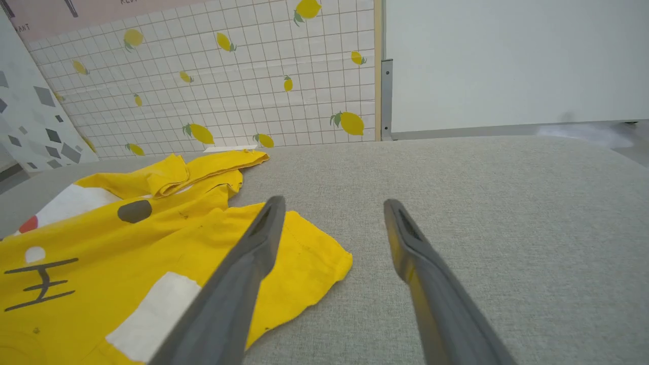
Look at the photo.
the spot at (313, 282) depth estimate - 19 centimetres
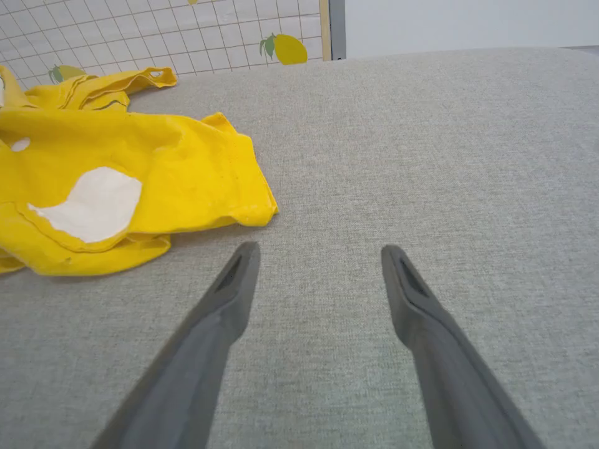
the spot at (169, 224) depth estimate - 16 centimetres
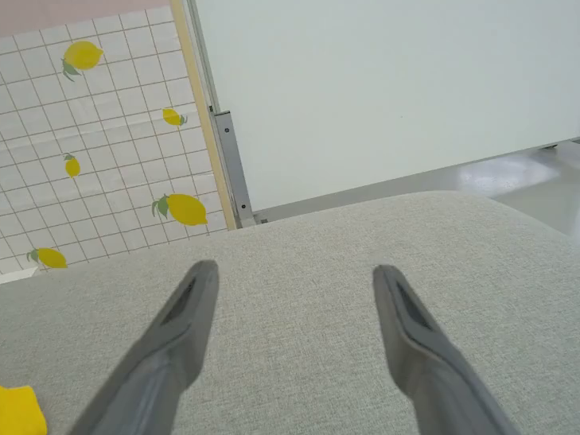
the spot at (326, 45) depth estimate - 100 centimetres
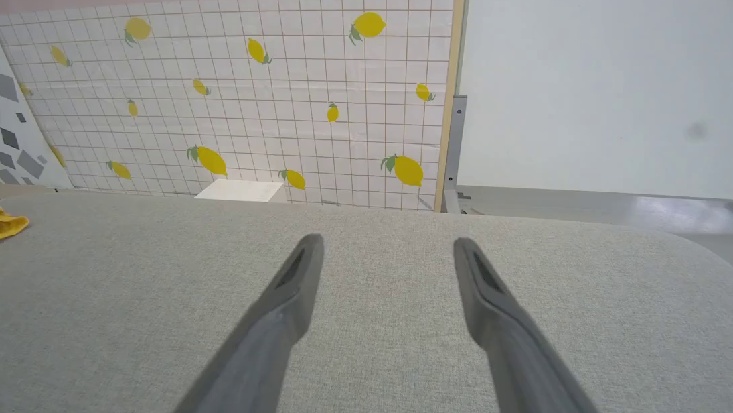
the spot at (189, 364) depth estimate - 24 centimetres
